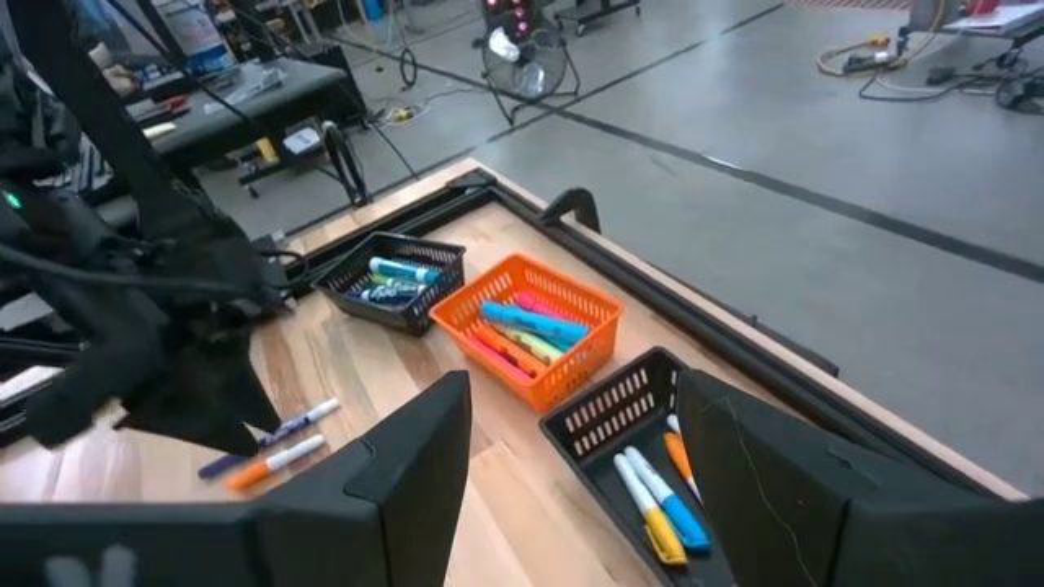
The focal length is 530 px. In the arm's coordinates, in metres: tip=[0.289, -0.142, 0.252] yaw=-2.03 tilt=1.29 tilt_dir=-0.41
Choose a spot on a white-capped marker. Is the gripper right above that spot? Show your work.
White-capped marker: pixel (682, 520)
Spot straight below the gripper: below the picture
Error right in the picture ≈ 0.043 m
Error up in the picture ≈ 0.106 m
Picture right, in the arm's axes = (cos(yaw), sin(yaw)) = (cos(-2.03), sin(-2.03)) = (-0.443, -0.896)
Picture up, in the arm's axes = (-sin(yaw), cos(yaw)) = (0.896, -0.443)
Move = error right × picture right + error up × picture up = 0.043 × (-0.443, -0.896) + 0.106 × (0.896, -0.443) = (0.076, -0.085) m
Goal = tip + move = (0.289, -0.142) + (0.076, -0.085) = (0.365, -0.227) m
Length of the move = √(0.076² + (-0.085)²) = 0.114 m
Lined up (within 0.02 m)? 0.114 ≥ 0.02, so no
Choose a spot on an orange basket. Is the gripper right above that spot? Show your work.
Orange basket: pixel (519, 274)
Spot straight below the gripper: below the picture
Error right in the picture ≈ -0.060 m
Error up in the picture ≈ 0.371 m
Picture right, in the arm's axes = (cos(yaw), sin(yaw)) = (cos(-2.03), sin(-2.03)) = (-0.443, -0.896)
Picture up, in the arm's axes = (-sin(yaw), cos(yaw)) = (0.896, -0.443)
Move = error right × picture right + error up × picture up = -0.060 × (-0.443, -0.896) + 0.371 × (0.896, -0.443) = (0.359, -0.111) m
Goal = tip + move = (0.289, -0.142) + (0.359, -0.111) = (0.648, -0.253) m
Length of the move = √(0.359² + (-0.111)²) = 0.376 m
Lined up (within 0.02 m)? 0.376 ≥ 0.02, so no
